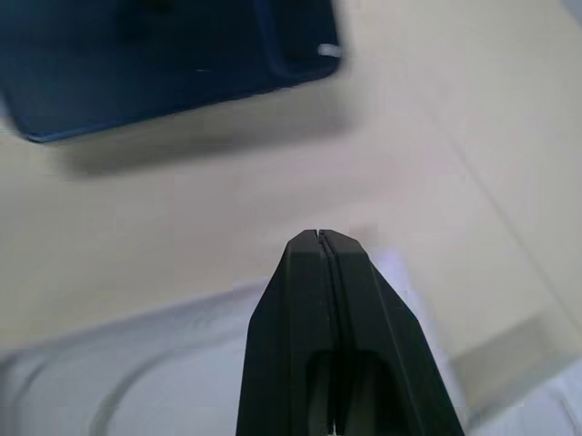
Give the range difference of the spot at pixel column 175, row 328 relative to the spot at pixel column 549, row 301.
-7.3 centimeters
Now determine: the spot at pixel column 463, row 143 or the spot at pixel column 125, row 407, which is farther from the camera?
the spot at pixel column 463, row 143
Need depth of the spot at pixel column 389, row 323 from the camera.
6.3 centimeters
